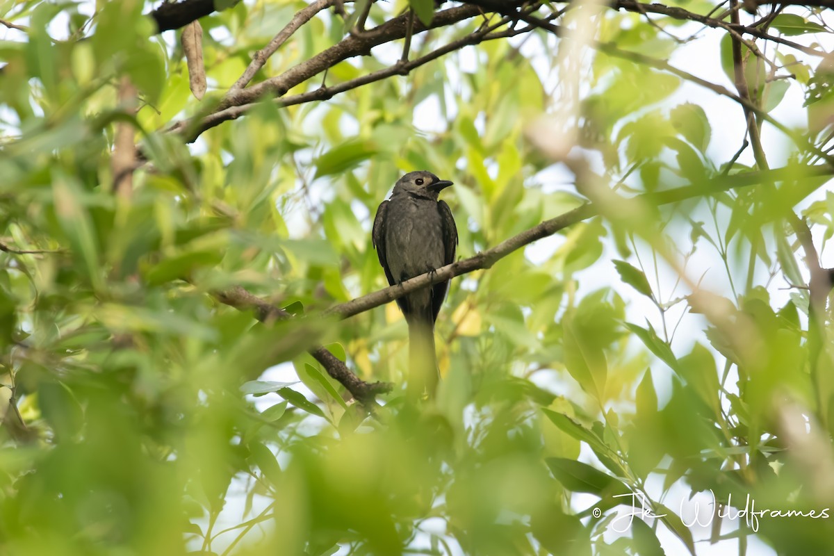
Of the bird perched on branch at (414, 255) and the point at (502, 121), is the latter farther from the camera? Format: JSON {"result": false}
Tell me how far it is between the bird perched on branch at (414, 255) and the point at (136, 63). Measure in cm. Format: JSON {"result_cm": 57.8}
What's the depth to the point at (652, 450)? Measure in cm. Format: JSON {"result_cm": 25.6}
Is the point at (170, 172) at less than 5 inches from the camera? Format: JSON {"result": false}
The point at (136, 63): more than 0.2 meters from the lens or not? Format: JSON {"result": true}
